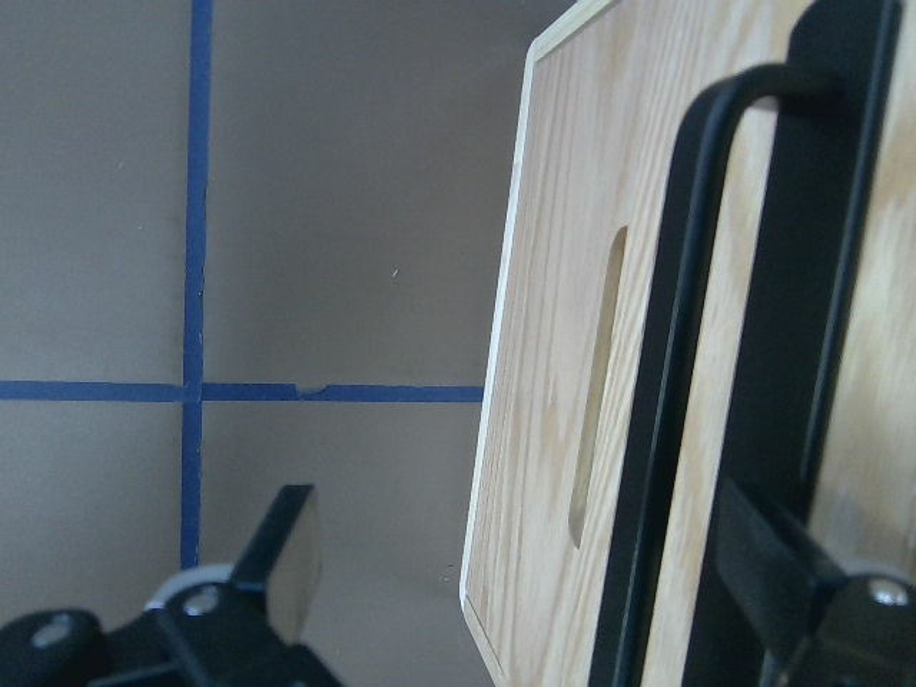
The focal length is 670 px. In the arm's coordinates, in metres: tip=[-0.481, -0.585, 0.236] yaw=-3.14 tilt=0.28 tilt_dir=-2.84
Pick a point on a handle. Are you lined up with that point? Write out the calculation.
Handle: pixel (671, 415)
Spot straight below the gripper: (391, 360)
Offset right in the picture ≈ 0.026 m
Offset up in the picture ≈ 0.025 m, ignoring height (the point only appears below the landing spot because of the viewpoint)
Picture right, in the arm's axes = (cos(yaw), sin(yaw)) = (cos(-3.14), sin(-3.14)) = (-1.000, -0.002)
Picture up, in the arm's axes = (-sin(yaw), cos(yaw)) = (0.002, -1.000)
Move = offset right · picture right + offset up · picture up = 0.026 · (-1.000, -0.002) + 0.025 · (0.002, -1.000) = (-0.026, -0.025) m
Goal = tip + move = (-0.481, -0.585) + (-0.026, -0.025) = (-0.507, -0.610) m
Distance to move = √((-0.026)² + (-0.025)²) = 0.036 m
Lined up (within 0.02 m)? 0.036 ≥ 0.02, so no
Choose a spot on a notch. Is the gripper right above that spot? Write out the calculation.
Notch: pixel (600, 388)
Spot straight below the gripper: (391, 360)
Offset right in the picture ≈ 0.058 m
Offset up in the picture ≈ 0.010 m, ignoring height (the point only appears below the landing spot because of the viewpoint)
Picture right, in the arm's axes = (cos(yaw), sin(yaw)) = (cos(-3.14), sin(-3.14)) = (-1.000, -0.002)
Picture up, in the arm's axes = (-sin(yaw), cos(yaw)) = (0.002, -1.000)
Move = offset right · picture right + offset up · picture up = 0.058 · (-1.000, -0.002) + 0.010 · (0.002, -1.000) = (-0.058, -0.010) m
Goal = tip + move = (-0.481, -0.585) + (-0.058, -0.010) = (-0.539, -0.595) m
Distance to move = √((-0.058)² + (-0.010)²) = 0.059 m
Lined up (within 0.02 m)? 0.059 ≥ 0.02, so no
